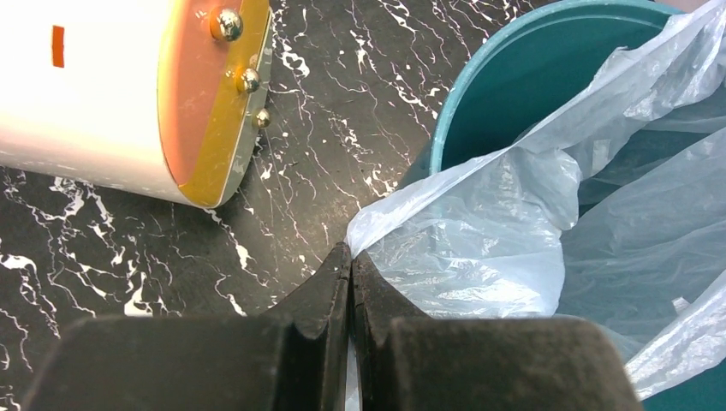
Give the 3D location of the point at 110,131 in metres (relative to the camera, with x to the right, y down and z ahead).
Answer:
(-0.151, -0.048, 0.224)

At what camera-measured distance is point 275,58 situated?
0.475 m

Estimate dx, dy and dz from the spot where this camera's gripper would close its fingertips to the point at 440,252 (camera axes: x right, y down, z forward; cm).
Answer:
(4.3, 0.3, 3.1)

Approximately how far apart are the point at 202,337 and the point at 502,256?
18.8 cm

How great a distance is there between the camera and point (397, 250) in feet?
0.565

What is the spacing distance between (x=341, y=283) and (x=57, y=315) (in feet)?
1.456

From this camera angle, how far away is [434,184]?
0.544 feet

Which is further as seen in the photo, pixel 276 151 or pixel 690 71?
pixel 276 151

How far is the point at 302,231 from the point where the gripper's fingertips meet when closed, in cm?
30.0

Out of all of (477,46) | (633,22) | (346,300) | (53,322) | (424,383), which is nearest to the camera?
(424,383)

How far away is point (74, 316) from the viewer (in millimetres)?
396

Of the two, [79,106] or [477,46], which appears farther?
[477,46]

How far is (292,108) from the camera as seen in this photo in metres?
0.467

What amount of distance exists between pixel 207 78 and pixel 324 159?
0.217 meters

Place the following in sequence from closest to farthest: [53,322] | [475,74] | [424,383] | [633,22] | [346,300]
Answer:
1. [424,383]
2. [346,300]
3. [475,74]
4. [633,22]
5. [53,322]

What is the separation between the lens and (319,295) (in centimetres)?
9.2

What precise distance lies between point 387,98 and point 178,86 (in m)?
0.313

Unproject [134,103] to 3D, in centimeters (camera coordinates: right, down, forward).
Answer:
(-12.8, -6.1, 21.2)

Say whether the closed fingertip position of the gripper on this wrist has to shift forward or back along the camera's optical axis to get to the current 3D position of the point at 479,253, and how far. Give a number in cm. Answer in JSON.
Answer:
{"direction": "forward", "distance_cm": 4.2}

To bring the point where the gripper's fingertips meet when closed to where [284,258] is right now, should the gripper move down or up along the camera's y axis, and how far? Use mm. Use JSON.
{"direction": "down", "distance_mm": 40}

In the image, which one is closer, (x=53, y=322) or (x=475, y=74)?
(x=475, y=74)

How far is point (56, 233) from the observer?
0.408 meters

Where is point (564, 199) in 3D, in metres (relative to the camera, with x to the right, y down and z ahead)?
(0.125, -0.006, 0.220)

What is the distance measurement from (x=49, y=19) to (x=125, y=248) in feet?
0.907

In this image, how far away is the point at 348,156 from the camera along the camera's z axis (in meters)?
0.465

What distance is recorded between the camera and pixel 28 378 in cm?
38.2
